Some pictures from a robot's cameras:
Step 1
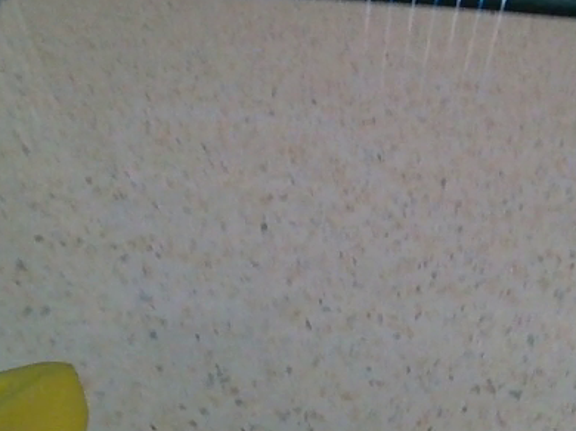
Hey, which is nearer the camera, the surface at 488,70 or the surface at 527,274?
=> The surface at 527,274
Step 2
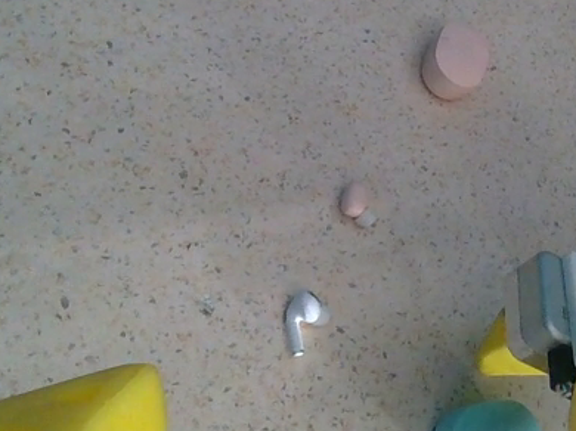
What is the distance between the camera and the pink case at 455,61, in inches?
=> 14.9 in
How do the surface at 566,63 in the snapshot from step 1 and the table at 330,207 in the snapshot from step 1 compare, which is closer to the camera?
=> The table at 330,207 in the snapshot from step 1
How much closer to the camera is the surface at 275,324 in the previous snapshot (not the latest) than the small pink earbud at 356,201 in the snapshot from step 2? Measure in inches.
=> 3.9 in
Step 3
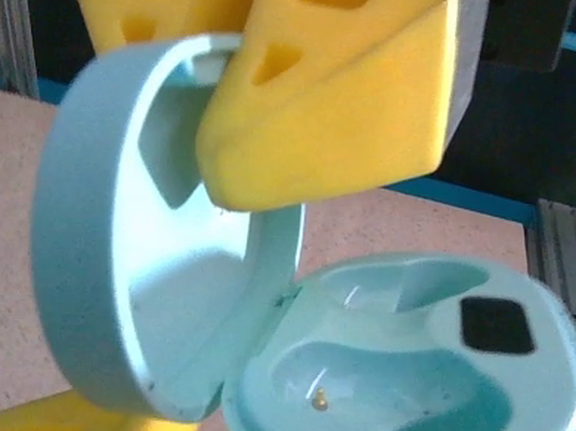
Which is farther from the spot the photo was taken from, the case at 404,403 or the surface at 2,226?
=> The surface at 2,226
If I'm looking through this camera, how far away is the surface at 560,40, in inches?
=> 4.7 in
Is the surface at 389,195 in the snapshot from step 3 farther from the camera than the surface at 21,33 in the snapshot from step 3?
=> No
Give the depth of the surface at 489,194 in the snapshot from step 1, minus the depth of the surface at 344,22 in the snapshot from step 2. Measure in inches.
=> -4.0 in
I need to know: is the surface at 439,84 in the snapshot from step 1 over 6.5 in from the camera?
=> Yes
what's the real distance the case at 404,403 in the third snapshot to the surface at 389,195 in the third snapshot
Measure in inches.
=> 24.7 in
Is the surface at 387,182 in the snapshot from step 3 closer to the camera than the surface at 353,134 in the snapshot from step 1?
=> Yes
